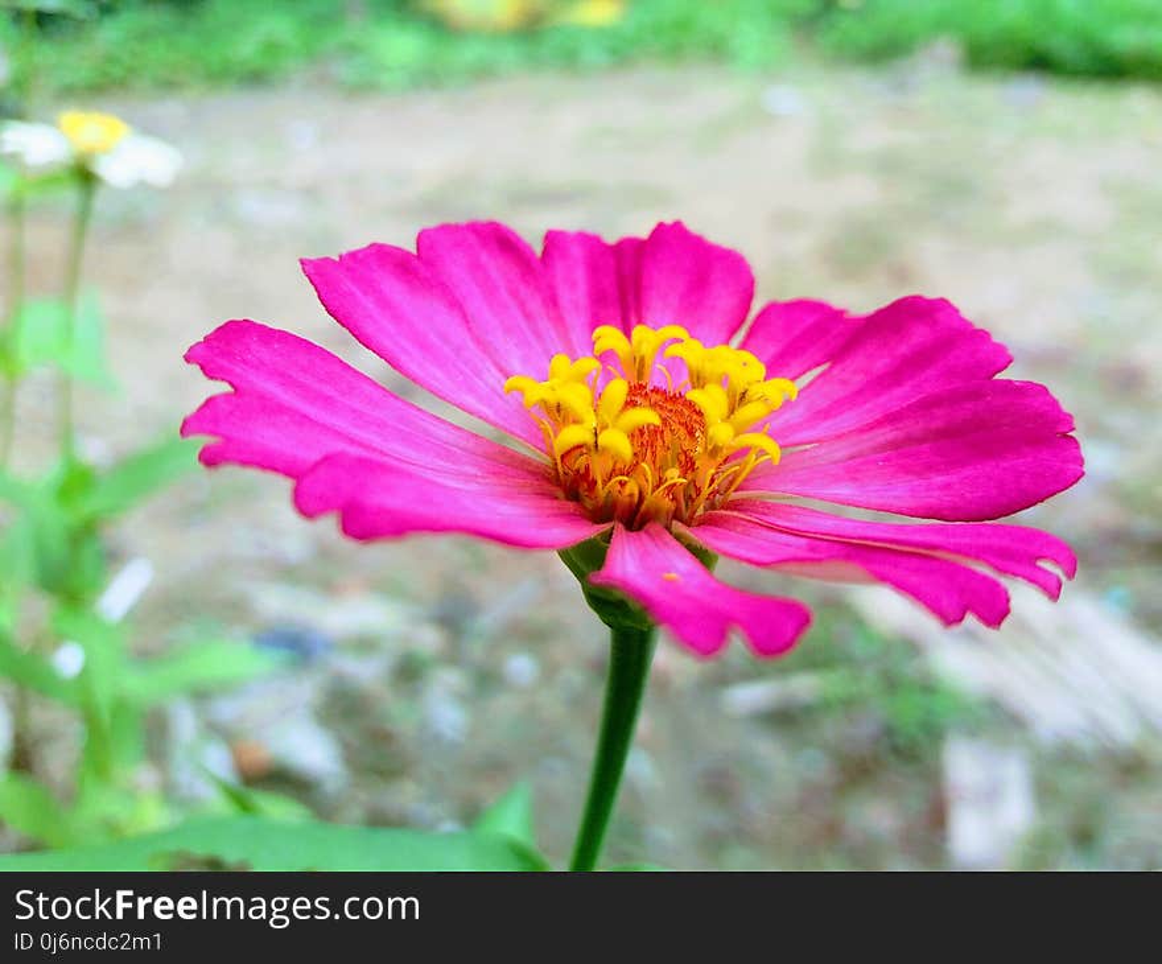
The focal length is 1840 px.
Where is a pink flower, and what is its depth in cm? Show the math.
Position in the image: (658, 421)
Opposite edges: (189, 355), (1074, 481)
Size in the image = √((1074 - 189)² + (481 - 355)²) = 894 px
Physical size ≈ 6.1 cm
Depth = focal length × physical size / size in the image = 1840 × 6.1 / 894 = 12.6 cm
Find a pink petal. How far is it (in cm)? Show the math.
Position in the image: (365, 432)
Opposite edges: (186, 357), (598, 531)
Size in the image = √((598 - 186)² + (531 - 357)²) = 447 px
Physical size ≈ 2.8 cm
Depth = focal length × physical size / size in the image = 1840 × 2.8 / 447 = 11.5 cm
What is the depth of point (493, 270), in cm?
13.2
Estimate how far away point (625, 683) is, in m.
0.120
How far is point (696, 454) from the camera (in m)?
0.125
